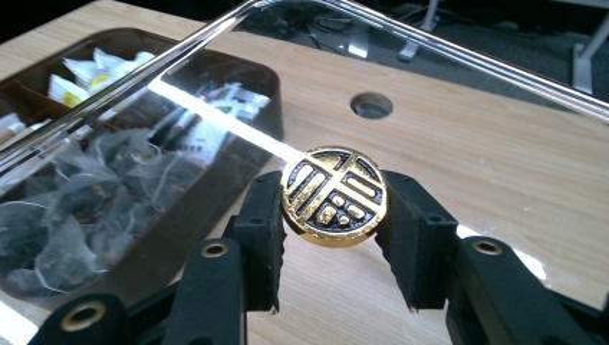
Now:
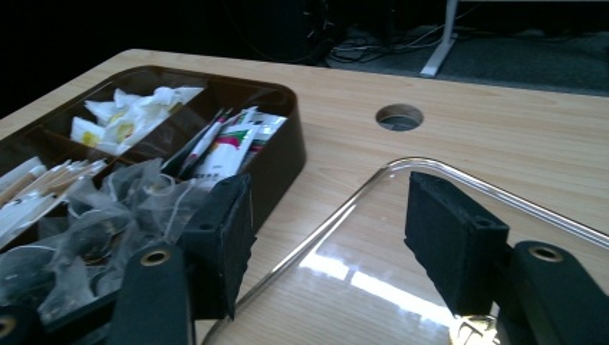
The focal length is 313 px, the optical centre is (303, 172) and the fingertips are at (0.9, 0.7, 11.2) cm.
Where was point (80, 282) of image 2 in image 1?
[76, 238]
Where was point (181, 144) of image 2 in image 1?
[165, 113]
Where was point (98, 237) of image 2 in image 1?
[89, 199]
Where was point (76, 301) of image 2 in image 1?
[73, 254]
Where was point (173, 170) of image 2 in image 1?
[158, 139]
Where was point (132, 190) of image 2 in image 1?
[120, 156]
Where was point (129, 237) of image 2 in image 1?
[120, 201]
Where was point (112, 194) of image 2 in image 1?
[100, 159]
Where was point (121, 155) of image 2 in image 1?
[106, 121]
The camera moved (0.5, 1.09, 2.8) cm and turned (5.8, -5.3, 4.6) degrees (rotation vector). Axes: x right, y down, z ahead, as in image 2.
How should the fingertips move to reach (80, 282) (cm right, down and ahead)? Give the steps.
Same point in image 1: (76, 238)
Lens distortion: small
With the camera's turn undone = (76, 238) rotated by (-5.8, 5.3, -4.6) degrees = (119, 283)
Disparity in x = 119 - 80 = 39 px
Pixels from centre = 119 - 303 = -184 px
Depth = (focal length * move right - pixels from centre * move ahead) / disparity = (313 * 0.5 - (-184) * 2.8) / 39 = (156.5 - (-515.2)) / 39 = 671.7 / 39 = 17.2 cm
Right of the camera ~ -12.4 cm
Down from the camera ~ 6.1 cm
Offset = (right, down, depth) - fingertips = (-12.4, 6.1, 17.2) - (0.9, 0.7, 11.2) = (-13.3, 5.4, 6.0) cm
If I closed now, would that point be between the fingertips? no
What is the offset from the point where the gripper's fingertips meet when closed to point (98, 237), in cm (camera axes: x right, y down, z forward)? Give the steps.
Same point in image 1: (89, 199)
Lens distortion: small
With the camera's turn undone = (89, 199) rotated by (-5.8, 5.3, -4.6) degrees = (130, 244)
Disparity in x = 130 - 98 = 32 px
Pixels from centre = 130 - 303 = -173 px
Depth = (focal length * move right - pixels from centre * move ahead) / disparity = (313 * 0.5 - (-173) * 2.8) / 32 = (156.5 - (-484.4)) / 32 = 640.9 / 32 = 20.0 cm
Right of the camera ~ -13.3 cm
Down from the camera ~ 4.2 cm
Offset = (right, down, depth) - fingertips = (-13.3, 4.2, 20.0) - (0.9, 0.7, 11.2) = (-14.2, 3.5, 8.8) cm
If I closed now, would that point be between the fingertips? no
